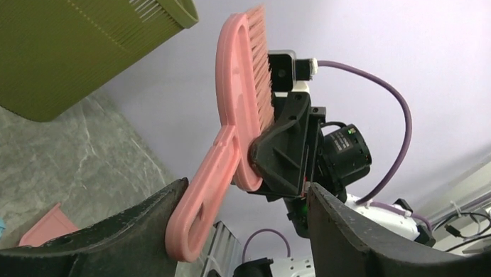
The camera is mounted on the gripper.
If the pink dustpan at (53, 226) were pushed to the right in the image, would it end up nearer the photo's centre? Yes
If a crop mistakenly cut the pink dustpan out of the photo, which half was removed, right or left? Left
